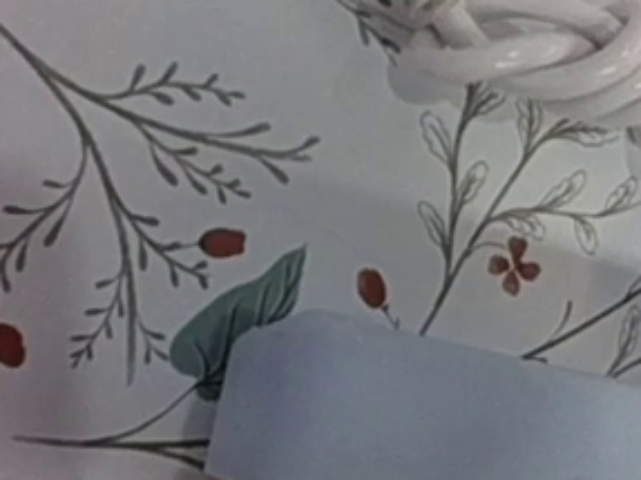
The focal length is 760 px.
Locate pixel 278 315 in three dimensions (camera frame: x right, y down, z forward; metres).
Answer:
(-0.008, 0.014, 0.144)

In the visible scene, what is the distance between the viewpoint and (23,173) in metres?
0.127

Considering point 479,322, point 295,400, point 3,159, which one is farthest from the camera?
point 479,322

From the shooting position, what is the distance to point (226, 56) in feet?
0.449

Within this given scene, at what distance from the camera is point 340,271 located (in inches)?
5.78

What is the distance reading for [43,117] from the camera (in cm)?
12.8

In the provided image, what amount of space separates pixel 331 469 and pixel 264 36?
0.263ft

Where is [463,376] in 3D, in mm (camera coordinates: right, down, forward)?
(21, 20, 110)

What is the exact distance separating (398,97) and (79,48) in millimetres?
62

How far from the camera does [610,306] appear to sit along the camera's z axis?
0.168 meters

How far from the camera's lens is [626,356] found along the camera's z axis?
17.1 cm

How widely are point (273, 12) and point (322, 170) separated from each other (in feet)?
0.104

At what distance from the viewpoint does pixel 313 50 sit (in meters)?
0.142

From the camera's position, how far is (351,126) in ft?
0.477

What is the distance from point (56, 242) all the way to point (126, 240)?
0.041 feet

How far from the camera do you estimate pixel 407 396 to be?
0.348 feet

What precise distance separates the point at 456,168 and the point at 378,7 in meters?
0.036

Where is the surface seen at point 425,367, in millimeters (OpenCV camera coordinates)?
(15, 18, 108)

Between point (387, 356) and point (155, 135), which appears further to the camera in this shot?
point (155, 135)

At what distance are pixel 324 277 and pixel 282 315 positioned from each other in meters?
0.011

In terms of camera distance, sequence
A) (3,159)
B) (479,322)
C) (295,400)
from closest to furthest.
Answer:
1. (295,400)
2. (3,159)
3. (479,322)

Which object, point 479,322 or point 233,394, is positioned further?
point 479,322
